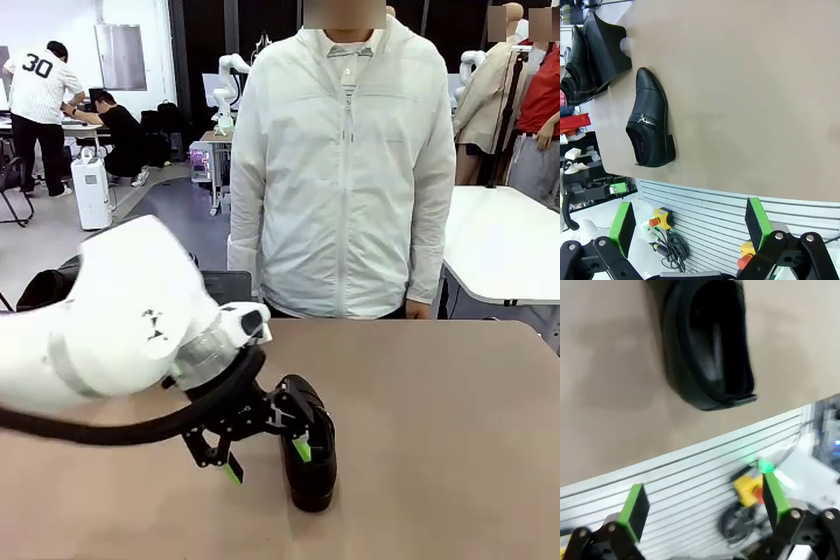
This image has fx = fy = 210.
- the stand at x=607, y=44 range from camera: 57 cm
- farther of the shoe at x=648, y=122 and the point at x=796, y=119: The shoe at x=648, y=122
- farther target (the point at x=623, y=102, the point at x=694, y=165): The point at x=623, y=102
